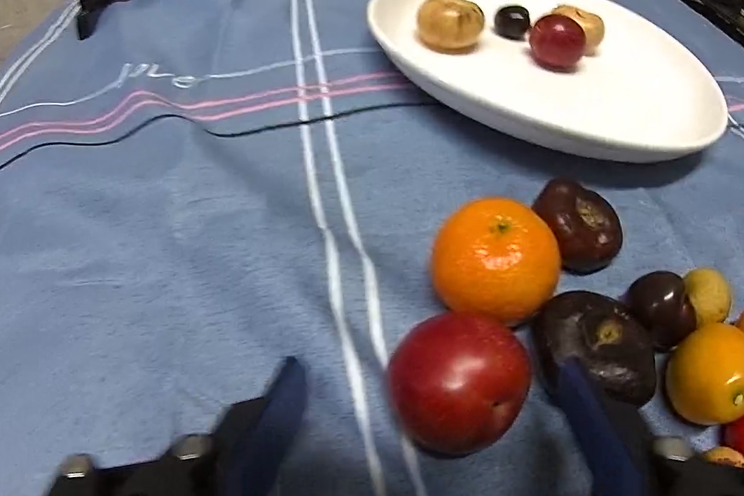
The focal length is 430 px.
Tell me the distance from the camera to the white plate @ <640, 100>. Around 10.5 inches.
Tell me the distance from the camera to the red fruit @ <457, 372>. Around 4.3 inches.
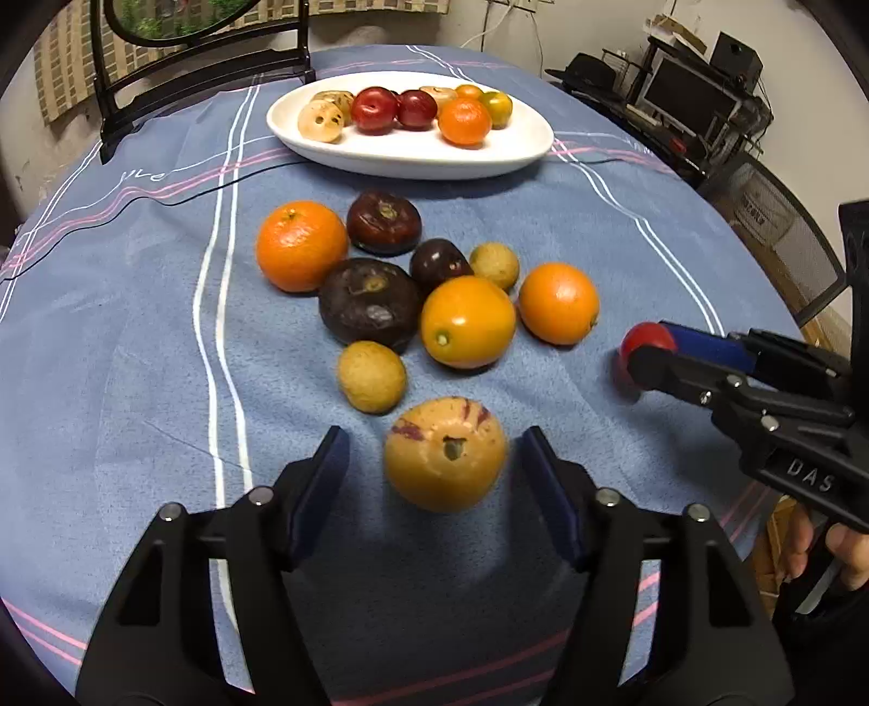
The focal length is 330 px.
Tell me the distance from the camera to the yellowish fruit @ <372, 378>. Around 4.6 inches.
Tell me the distance from the camera to the large orange @ <303, 239>. Around 5.3 inches.
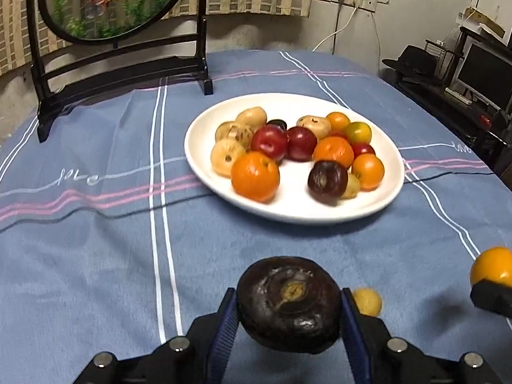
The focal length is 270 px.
Tell me the distance from the camera to the large dark purple fruit @ <288, 299>. Around 4.1 inches.
Tell me the distance from the camera to the orange fruit @ <255, 174>. Around 9.0 inches.
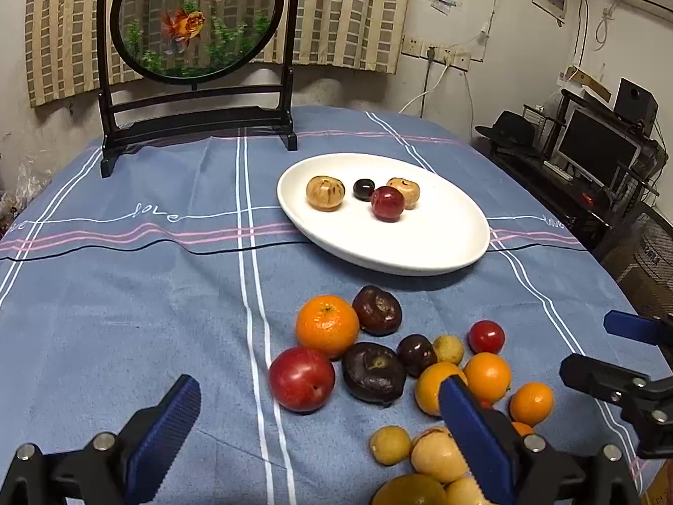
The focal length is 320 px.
Tell me the distance from the camera to the red fruit @ <302, 374>. Around 7.3 inches.
Tell me the distance from the camera to the black stand @ <274, 120>. Around 20.8 inches.
